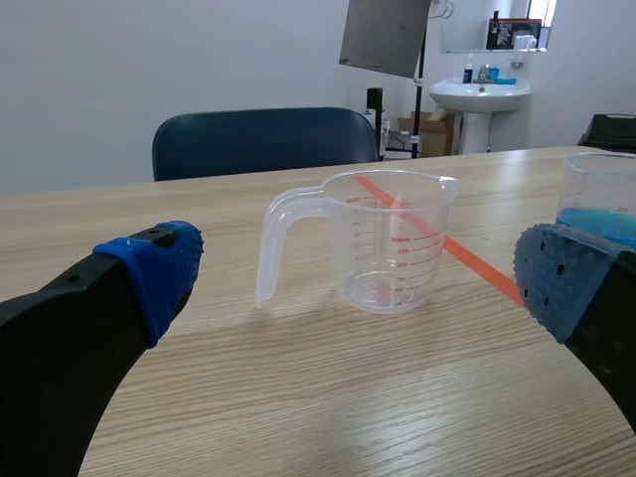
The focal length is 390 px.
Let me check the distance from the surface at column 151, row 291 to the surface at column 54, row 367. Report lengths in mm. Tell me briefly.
About 28 mm apart.
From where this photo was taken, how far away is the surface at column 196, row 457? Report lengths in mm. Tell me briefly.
Depth: 184 mm.
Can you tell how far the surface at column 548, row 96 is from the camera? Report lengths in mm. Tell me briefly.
Roughly 2377 mm from the viewpoint.
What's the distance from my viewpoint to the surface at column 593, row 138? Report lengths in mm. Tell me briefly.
Estimated at 2244 mm.
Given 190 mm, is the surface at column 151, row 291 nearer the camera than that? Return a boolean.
true
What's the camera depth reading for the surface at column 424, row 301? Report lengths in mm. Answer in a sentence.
It's roughly 300 mm from the lens.
